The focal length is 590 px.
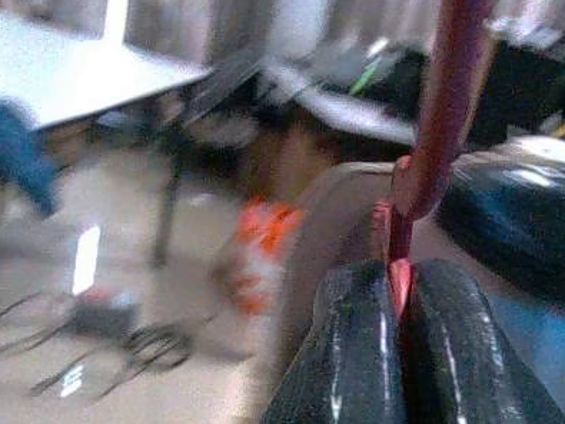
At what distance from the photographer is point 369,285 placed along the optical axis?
0.080 meters

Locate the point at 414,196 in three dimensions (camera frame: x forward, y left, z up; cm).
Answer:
(8.5, -2.0, 0.2)

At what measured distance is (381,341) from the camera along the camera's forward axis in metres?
0.068

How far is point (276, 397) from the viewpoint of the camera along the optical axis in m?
0.070

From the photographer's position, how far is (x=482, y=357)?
6.5cm

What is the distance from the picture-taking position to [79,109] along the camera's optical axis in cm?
102.0

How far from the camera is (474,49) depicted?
0.223 feet

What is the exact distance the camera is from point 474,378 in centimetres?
6.3

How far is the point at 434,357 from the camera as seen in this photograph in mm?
68

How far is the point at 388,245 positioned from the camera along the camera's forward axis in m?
0.096
